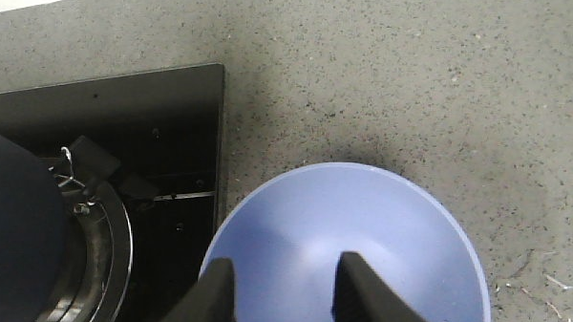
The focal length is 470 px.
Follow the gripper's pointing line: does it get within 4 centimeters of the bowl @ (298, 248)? Nope.
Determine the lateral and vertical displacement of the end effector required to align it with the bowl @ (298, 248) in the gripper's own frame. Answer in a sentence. It's 0.9 centimeters to the right and 9.2 centimeters down in the gripper's frame.
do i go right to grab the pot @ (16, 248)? Nope.
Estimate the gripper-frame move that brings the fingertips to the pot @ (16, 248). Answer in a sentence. It's 14.4 centimeters to the left, 6.2 centimeters down and 12.5 centimeters forward in the gripper's frame.
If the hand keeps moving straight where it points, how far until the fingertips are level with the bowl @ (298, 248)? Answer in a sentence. Moving straight along its axis, the tool tip reaches the level of the bowl @ (298, 248) after 17.2 centimeters.
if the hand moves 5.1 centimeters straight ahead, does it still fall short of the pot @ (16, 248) Yep.
